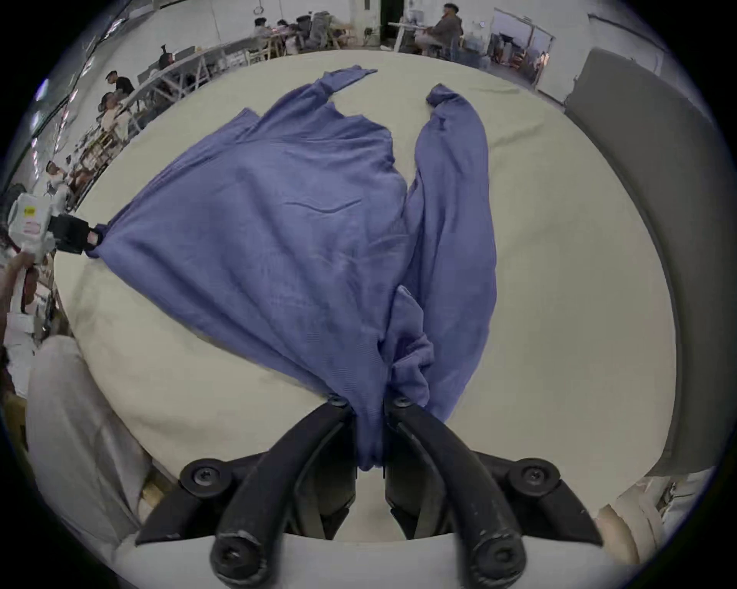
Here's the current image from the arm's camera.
Does the gap between the lens and the point at (528,209) exceed 15 cm? Answer yes or no.

yes

Does the gap between the lens and the point at (549,218) exceed 7 cm? Answer yes or no.

yes

Does the gap between the lens and the point at (400,112) exceed 60 cm? Answer yes or no.

no

Does the gap between the lens and the point at (499,158) exceed 40 cm? Answer yes or no.

no

Does the gap between the lens and the point at (519,157) exceed 50 cm? Answer yes or no.

no

Does the gap between the lens and the point at (522,134) exceed 50 cm? Answer yes or no.

no

How far away does the point at (507,215) sit from the point where this was shot?

It's 18.3 cm away.

The point at (507,215) and the point at (400,112): distance?

Roughly 22.5 cm in a straight line.

